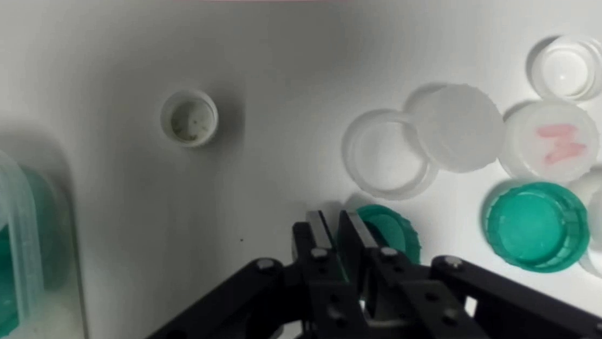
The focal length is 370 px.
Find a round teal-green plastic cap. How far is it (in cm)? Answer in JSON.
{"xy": [536, 217], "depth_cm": 17.3}
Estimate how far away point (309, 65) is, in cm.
18.2
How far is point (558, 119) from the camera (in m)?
0.17
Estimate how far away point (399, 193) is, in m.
0.18
